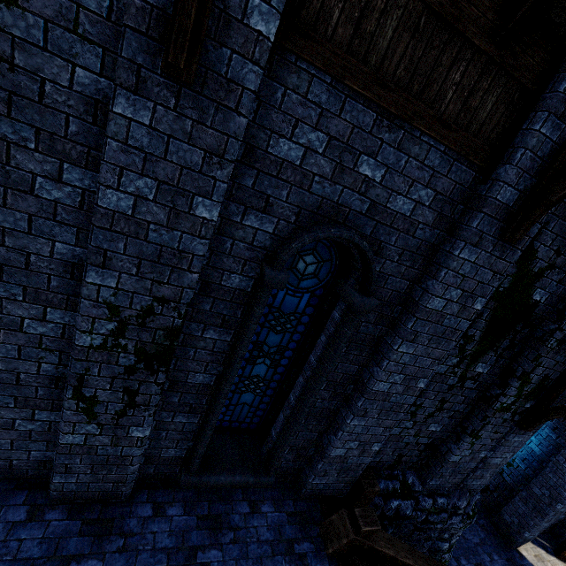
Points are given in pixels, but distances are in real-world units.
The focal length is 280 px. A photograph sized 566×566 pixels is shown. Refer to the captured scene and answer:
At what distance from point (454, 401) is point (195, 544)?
493 cm

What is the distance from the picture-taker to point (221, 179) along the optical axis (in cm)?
253

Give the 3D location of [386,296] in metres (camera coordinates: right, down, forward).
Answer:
(1.42, 0.19, 3.90)

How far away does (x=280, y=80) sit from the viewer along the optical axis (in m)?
2.54

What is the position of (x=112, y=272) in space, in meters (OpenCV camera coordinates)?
(-1.60, -0.10, 2.67)

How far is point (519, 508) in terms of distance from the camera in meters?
9.43

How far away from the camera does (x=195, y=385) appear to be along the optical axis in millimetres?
3832

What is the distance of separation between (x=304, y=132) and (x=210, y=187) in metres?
1.09

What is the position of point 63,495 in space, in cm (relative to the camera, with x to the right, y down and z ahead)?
(-294, 284, 378)

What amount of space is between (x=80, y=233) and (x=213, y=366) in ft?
7.08

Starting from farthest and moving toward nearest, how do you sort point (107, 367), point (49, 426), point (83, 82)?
point (49, 426)
point (107, 367)
point (83, 82)

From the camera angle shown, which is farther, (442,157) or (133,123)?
(442,157)

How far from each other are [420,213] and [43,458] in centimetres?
587

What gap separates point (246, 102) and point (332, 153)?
1024 mm

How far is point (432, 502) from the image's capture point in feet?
20.1

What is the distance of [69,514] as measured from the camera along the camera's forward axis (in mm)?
3754

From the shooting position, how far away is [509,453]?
20.5ft

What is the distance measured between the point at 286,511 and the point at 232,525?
3.21ft

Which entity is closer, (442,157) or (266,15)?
(266,15)

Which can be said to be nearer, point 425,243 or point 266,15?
point 266,15

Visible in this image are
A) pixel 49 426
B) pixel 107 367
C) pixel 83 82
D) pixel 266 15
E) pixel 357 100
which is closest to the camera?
pixel 266 15

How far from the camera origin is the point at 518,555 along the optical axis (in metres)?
9.30

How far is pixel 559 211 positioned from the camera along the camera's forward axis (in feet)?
12.9
